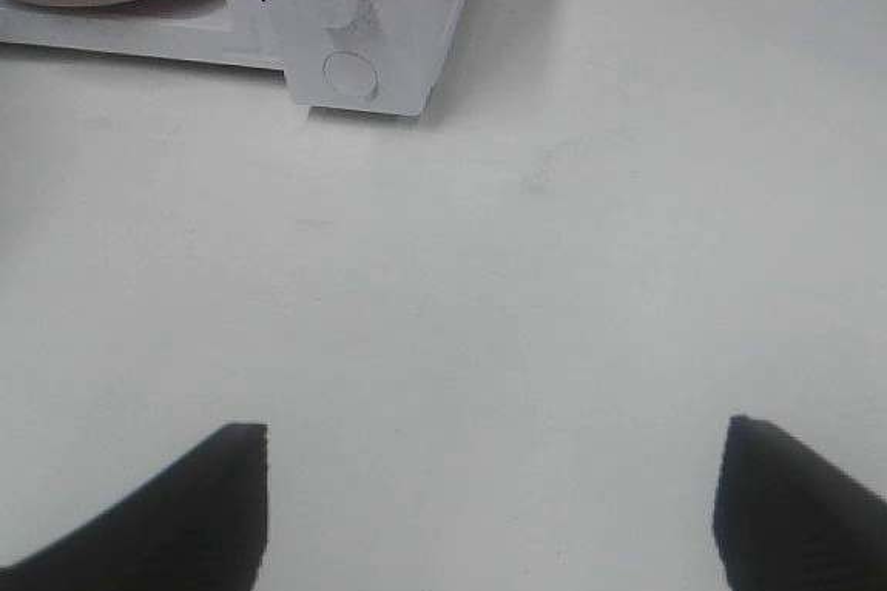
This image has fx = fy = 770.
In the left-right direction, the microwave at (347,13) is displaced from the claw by 77 mm left.
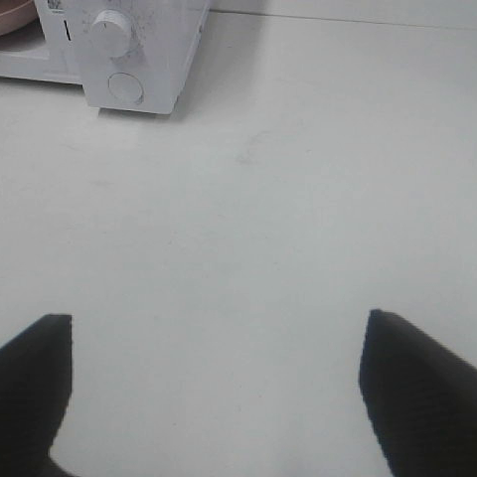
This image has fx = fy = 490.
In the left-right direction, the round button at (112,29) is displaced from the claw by 84 mm left.
